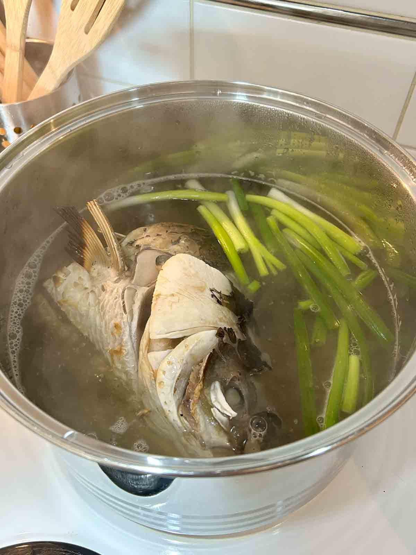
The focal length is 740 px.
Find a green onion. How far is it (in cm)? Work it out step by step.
Pixel: (349, 319)
Edge pixels: (300, 250), (372, 398)
Size in pixels = sqrt((372 - 300)^2 + (398 - 250)^2) = 165 px
Real size ≈ 9.7 cm
Depth = focal length * real size / size in pixels = 740 * 9.7 / 165 = 43.5 cm
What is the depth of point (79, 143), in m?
0.446
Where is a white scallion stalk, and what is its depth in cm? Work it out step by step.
Pixel: (319, 221)
Edge pixels: (270, 189), (359, 250)
Size in pixels = sqrt((359 - 270)^2 + (250 - 189)^2) = 108 px
Real size ≈ 6.9 cm
Depth = focal length * real size / size in pixels = 740 * 6.9 / 108 = 47.3 cm
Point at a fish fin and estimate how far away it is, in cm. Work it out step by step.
Pixel: (108, 236)
Edge pixels: (92, 200), (123, 271)
Size in pixels = sqrt((123 - 92)^2 + (271 - 200)^2) = 77 px
Real size ≈ 4.4 cm
Depth = focal length * real size / size in pixels = 740 * 4.4 / 77 = 42.3 cm
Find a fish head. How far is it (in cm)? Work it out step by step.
Pixel: (202, 357)
Edge pixels: (179, 254), (223, 451)
Size in pixels = sqrt((223 - 179)^2 + (451 - 254)^2) = 202 px
Real size ≈ 10.2 cm
Depth = focal length * real size / size in pixels = 740 * 10.2 / 202 = 37.4 cm
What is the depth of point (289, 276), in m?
0.459
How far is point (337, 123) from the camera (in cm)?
43.3
